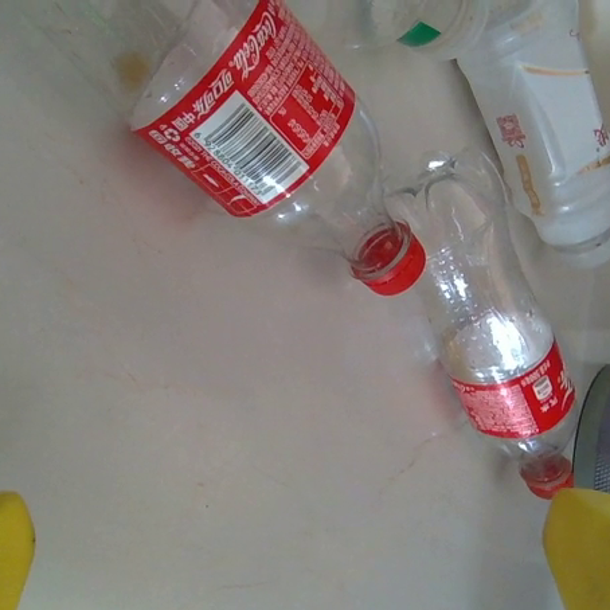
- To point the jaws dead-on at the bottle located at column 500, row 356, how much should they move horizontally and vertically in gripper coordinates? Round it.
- Right: 0.11 m; down: 0.06 m.
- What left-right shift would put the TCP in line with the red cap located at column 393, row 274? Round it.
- Right: 0.05 m.
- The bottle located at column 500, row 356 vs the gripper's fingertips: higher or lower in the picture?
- Higher.
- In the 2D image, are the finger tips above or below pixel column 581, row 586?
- Above.
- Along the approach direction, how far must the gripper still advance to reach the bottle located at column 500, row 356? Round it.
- 0.17 m.
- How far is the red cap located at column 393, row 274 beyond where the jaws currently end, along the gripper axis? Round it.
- 0.14 m.
